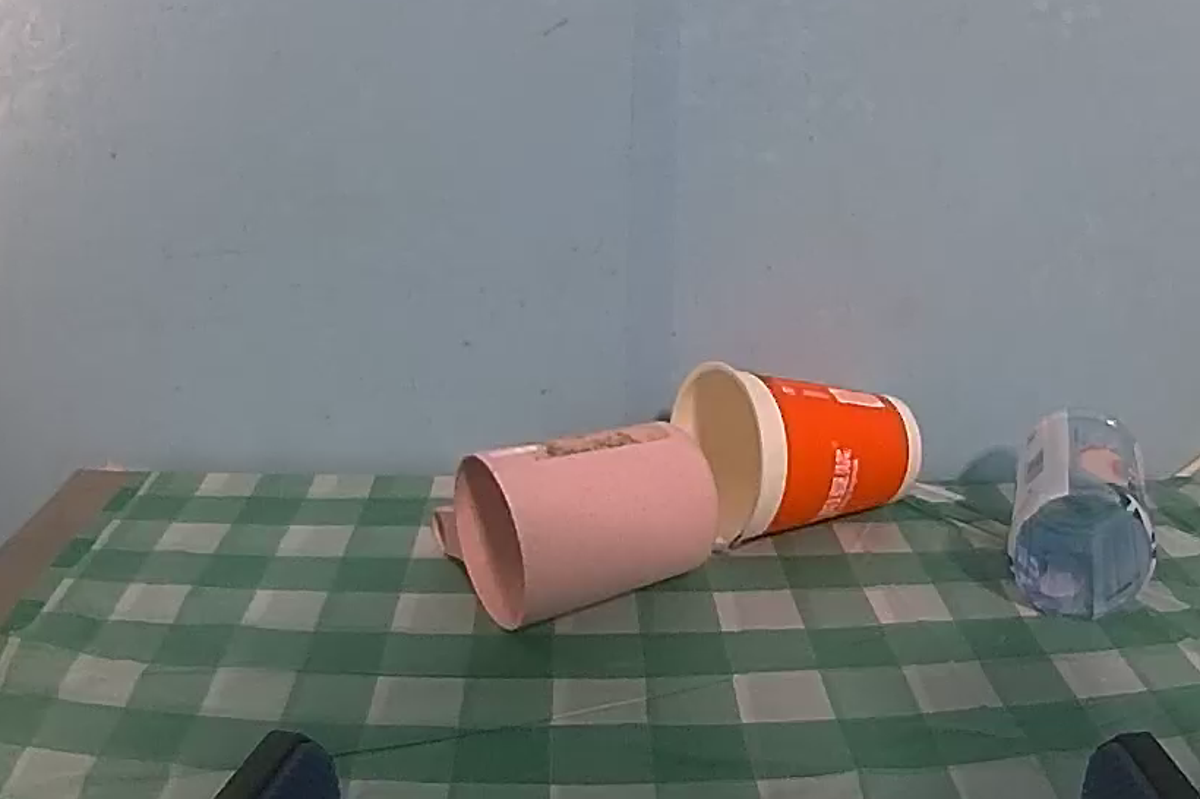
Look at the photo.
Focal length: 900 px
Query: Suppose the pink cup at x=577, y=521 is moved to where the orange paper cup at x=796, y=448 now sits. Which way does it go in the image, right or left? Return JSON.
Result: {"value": "right"}
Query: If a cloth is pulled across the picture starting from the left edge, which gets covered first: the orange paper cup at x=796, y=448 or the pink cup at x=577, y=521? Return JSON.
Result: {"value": "the pink cup"}
